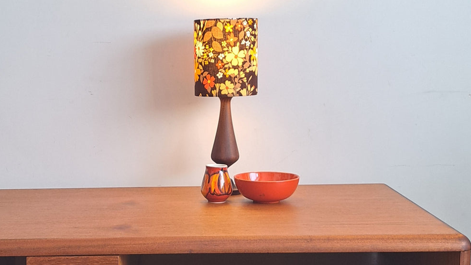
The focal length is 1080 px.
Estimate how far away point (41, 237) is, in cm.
222.3
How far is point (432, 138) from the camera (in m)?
2.726
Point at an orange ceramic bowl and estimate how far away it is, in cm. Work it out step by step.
Position in the image: (267, 185)
Edges: (235, 184), (297, 186)
Size in pixels = √((297 - 235)² + (186 - 184)²) = 62 px
Actual size ≈ 14.1 cm
Depth = focal length × actual size / size in pixels = 1080 × 14.1 / 62 = 245.6 cm
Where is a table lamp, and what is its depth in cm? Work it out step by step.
Position in the image: (226, 72)
Edges: (226, 18), (226, 164)
Size in pixels = 164 - 18 = 146 px
Actual size ≈ 34.2 cm
Depth = focal length × actual size / size in pixels = 1080 × 34.2 / 146 = 253.0 cm
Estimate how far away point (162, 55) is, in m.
2.716
